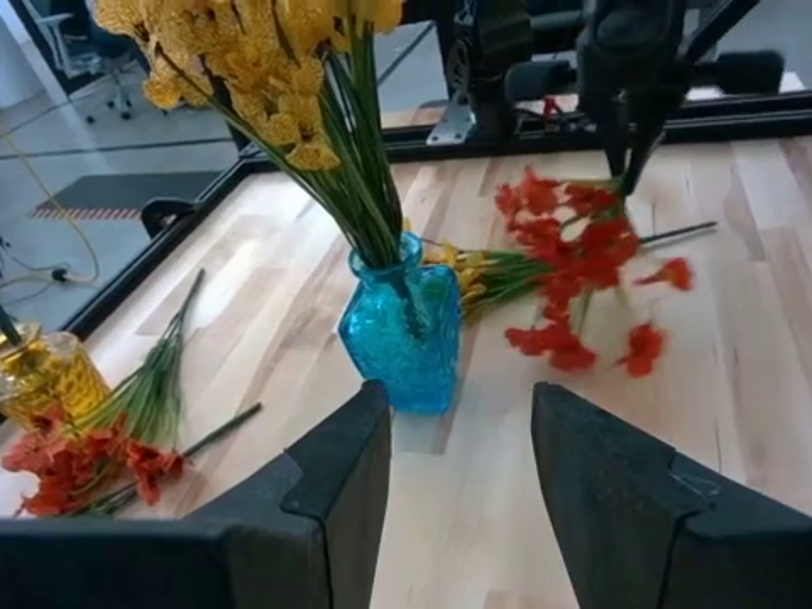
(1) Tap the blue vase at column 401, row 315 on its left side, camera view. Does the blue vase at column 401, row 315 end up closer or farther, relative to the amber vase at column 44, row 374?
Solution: farther
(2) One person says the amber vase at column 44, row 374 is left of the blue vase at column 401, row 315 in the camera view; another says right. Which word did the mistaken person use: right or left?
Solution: right
